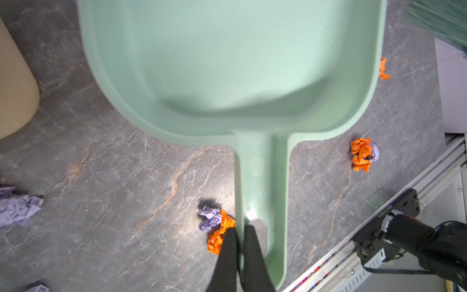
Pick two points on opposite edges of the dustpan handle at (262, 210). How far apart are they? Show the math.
Real span ~ 2.7 cm
Edge pixels: (235, 210), (286, 211)
Span in the image = sqrt((286 - 235)**2 + (211 - 210)**2) = 51 px
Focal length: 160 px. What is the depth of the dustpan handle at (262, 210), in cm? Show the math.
Depth = focal length * real span / span in the image = 160 * 2.7 / 51 = 8.5 cm
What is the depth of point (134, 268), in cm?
22.6
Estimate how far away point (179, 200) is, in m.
0.23
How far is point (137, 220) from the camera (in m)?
0.22
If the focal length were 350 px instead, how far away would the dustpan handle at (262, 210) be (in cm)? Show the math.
Depth = focal length * real span / span in the image = 350 * 2.7 / 51 = 18.5 cm
